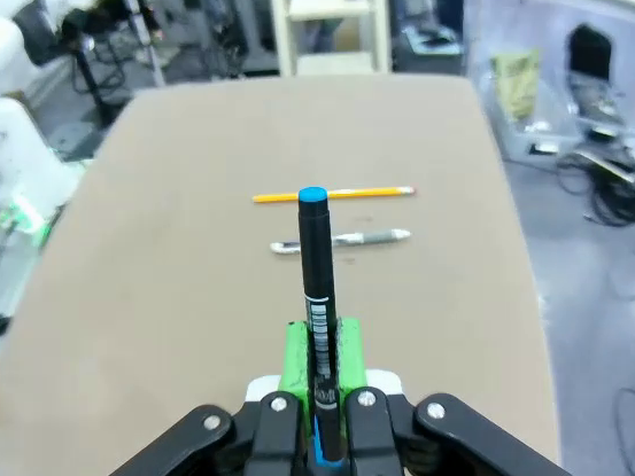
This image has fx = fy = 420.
Prompt: At what distance from the camera does the point at [326, 171] appear?
a. 12in
b. 20in
Response: b

Prompt: How far is the point at [80, 38] from where the picture was taken?
a. 30in
b. 71in
c. 46in
d. 111in
Response: b

Prompt: What is the depth value of the point at [578, 271]?
a. 54in
b. 29in
c. 15in
Response: a

Prompt: Is the point at [630, 444] nearer to the camera than the point at [254, 15], or the other way round?
a. the point at [254, 15]
b. the point at [630, 444]
Response: b

Prompt: is the camera less than 90in away from the point at [577, 447]
a. Yes
b. No
Response: a

Prompt: Tell me how far into the scene the point at [146, 392] sits, measured from the camera.
a. 14in
b. 8in
Response: a

Prompt: I'm wondering how far the point at [326, 171] is from the point at [578, 271].
a. 75in
b. 151in
c. 53in
d. 106in
Response: c

Prompt: What is the distance between the point at [80, 38] and the point at [146, 392], measured point to point?
a. 87in
b. 47in
c. 161in
d. 298in
Response: a

